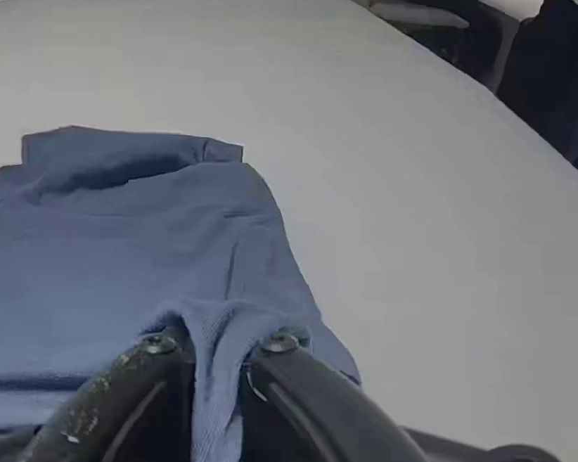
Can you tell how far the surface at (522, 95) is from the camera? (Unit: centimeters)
121.5 cm
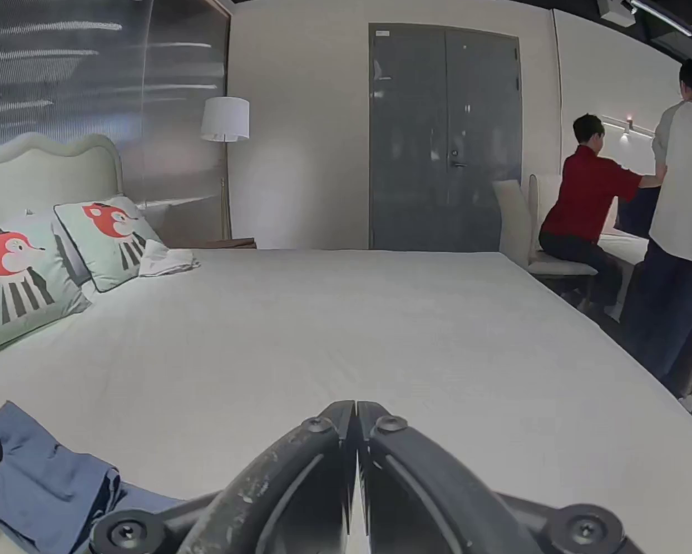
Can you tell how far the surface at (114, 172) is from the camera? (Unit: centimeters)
133.2 cm
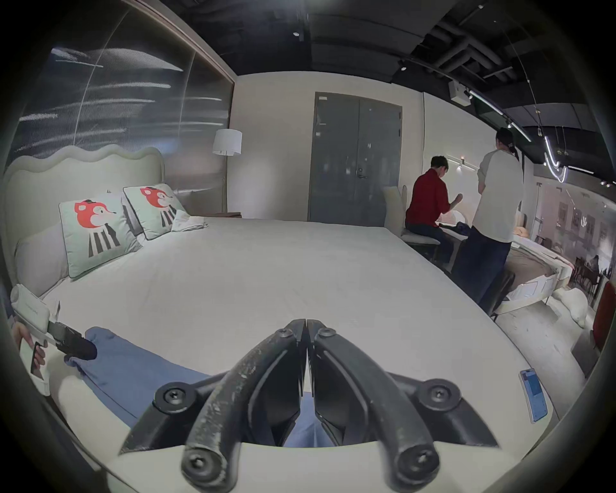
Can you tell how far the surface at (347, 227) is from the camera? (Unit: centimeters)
123.1 cm
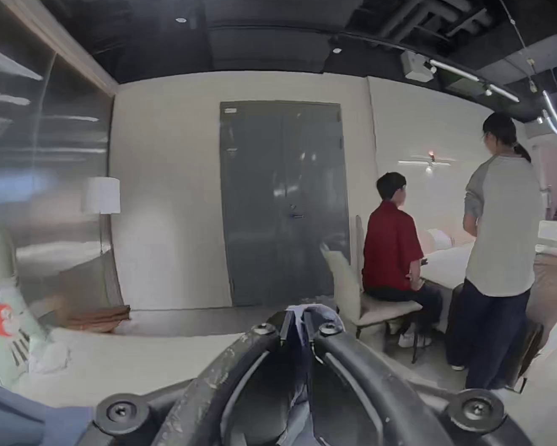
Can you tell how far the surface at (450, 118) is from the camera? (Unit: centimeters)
282.4 cm
